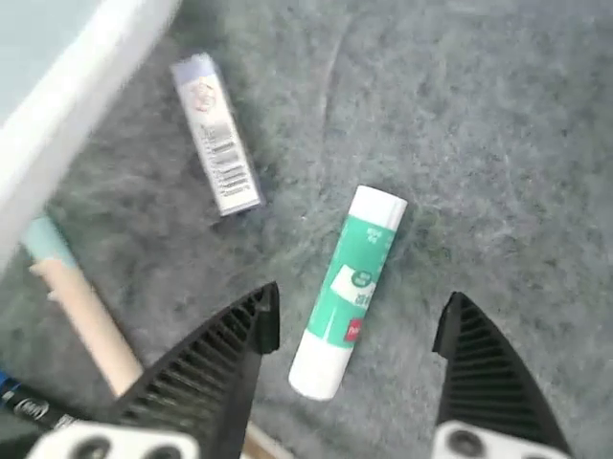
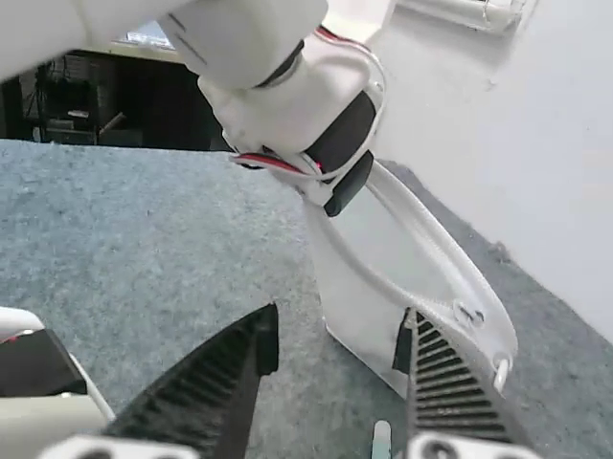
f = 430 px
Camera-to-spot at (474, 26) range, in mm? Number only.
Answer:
556
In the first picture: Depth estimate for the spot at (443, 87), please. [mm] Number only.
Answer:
188
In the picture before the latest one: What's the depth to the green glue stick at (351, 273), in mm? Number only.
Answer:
175
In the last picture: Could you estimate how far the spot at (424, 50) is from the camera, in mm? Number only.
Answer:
641
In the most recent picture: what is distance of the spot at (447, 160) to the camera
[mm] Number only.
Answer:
612
